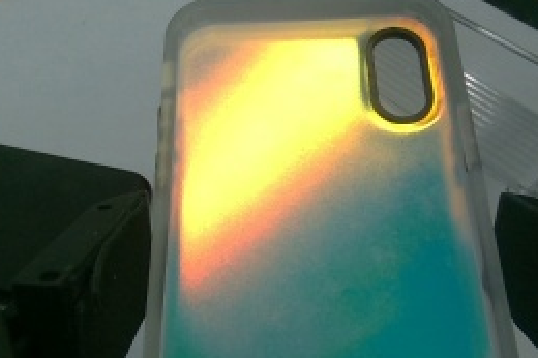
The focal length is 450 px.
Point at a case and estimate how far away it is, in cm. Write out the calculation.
Pixel: (303, 222)
Edge pixels: (160, 226), (491, 226)
Size in the image = 491 − 160 = 331 px
Actual size ≈ 6.4 cm
Depth = focal length × actual size ÷ size in the image = 450 × 6.4 ÷ 331 = 8.7 cm
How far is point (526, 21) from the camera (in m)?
0.306
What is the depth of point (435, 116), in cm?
9.4
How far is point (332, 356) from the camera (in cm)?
8.0
